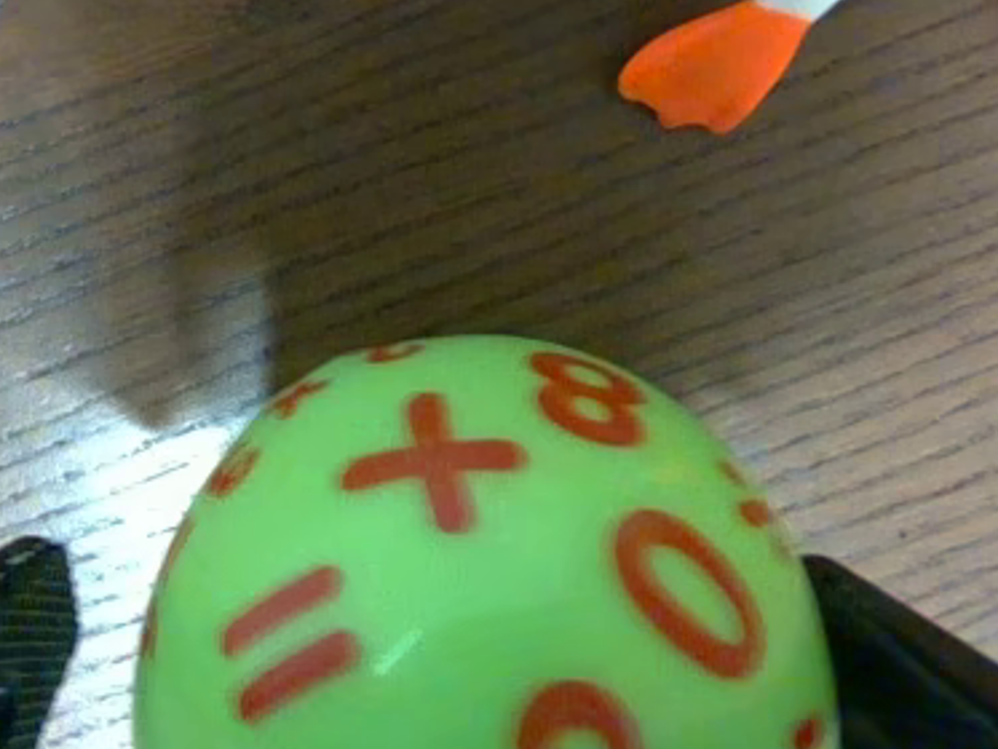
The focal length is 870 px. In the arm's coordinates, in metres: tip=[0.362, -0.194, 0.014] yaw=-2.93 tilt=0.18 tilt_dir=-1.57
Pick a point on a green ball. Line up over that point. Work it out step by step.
Green ball: at (482, 595)
Going straight down, the gripper lands at: (410, 504)
Offset right in the picture ≈ 0.003 m
Offset up in the picture ≈ 0.024 m (as if seen from straight overhead; perspective puts the point's pixel below the landing spot)
Picture right, in the arm's axes = (cos(yaw), sin(yaw)) = (cos(-2.93), sin(-2.93)) = (-0.978, -0.210)
Picture up, in the arm's axes = (-sin(yaw), cos(yaw)) = (0.210, -0.978)
Move = offset right × picture right + offset up × picture up = 0.003 × (-0.978, -0.210) + 0.024 × (0.210, -0.978) = (0.002, -0.024) m
Target = tip + move = (0.362, -0.194) + (0.002, -0.024) = (0.364, -0.218) m
Length of the move = √(0.002² + (-0.024)²) = 0.024 m
Lined up already (within 0.02 m)? 0.024 ≥ 0.02, so no
